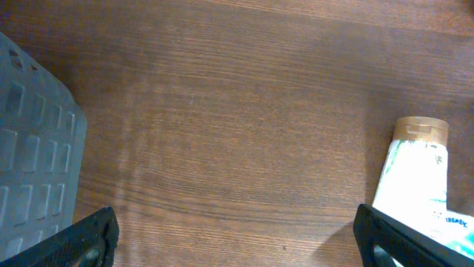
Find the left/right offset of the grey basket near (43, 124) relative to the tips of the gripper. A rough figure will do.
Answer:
left by 16 cm
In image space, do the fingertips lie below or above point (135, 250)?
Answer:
above
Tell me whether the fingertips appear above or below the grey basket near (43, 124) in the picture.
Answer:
below
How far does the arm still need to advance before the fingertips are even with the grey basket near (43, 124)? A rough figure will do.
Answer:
11 cm
